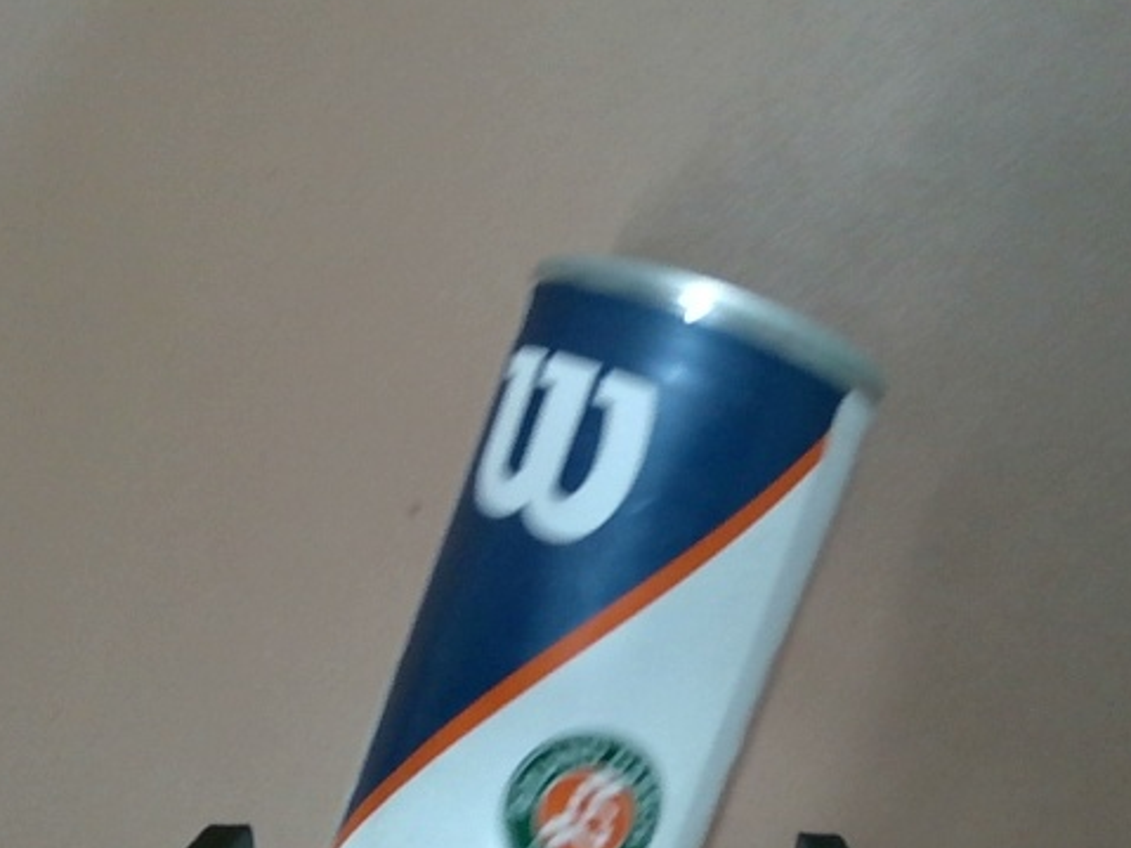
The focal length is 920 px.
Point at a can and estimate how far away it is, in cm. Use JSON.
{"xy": [603, 577], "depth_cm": 15.7}
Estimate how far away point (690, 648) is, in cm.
15.9
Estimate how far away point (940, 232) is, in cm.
22.1
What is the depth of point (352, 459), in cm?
24.1
